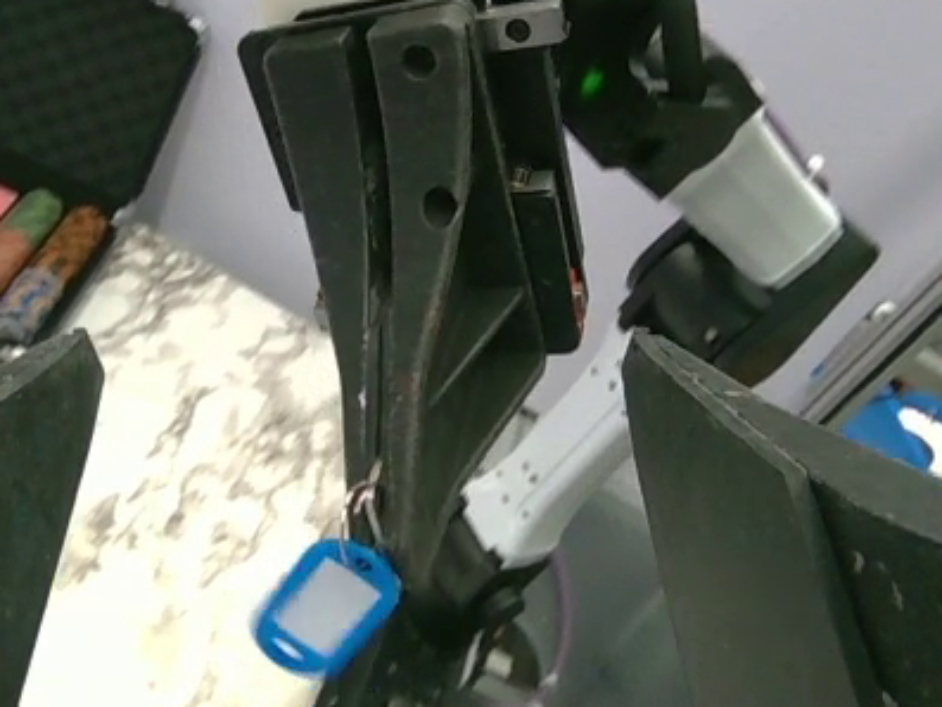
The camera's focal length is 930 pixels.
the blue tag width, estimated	0.022 meters
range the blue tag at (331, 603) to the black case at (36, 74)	0.806 meters
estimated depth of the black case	0.893 meters
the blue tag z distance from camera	0.199 meters
